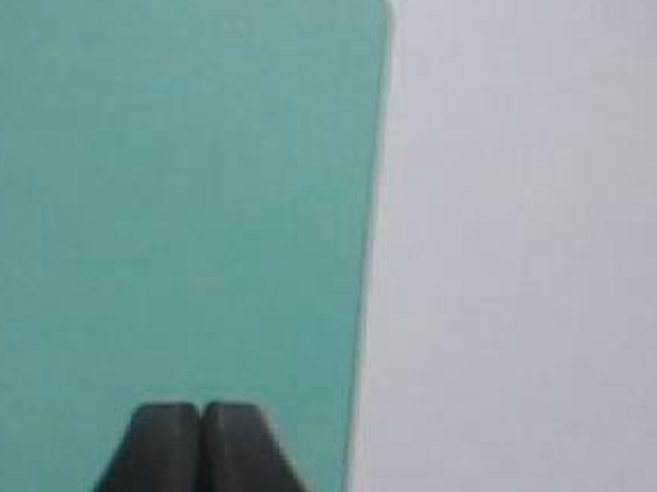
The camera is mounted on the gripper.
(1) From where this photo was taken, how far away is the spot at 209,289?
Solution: Relative to the camera, the spot at 209,289 sits at a depth of 56.4 cm.
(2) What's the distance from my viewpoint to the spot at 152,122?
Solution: The camera is separated from the spot at 152,122 by 57.8 cm.
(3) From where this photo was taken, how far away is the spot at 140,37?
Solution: Relative to the camera, the spot at 140,37 sits at a depth of 59.2 cm.
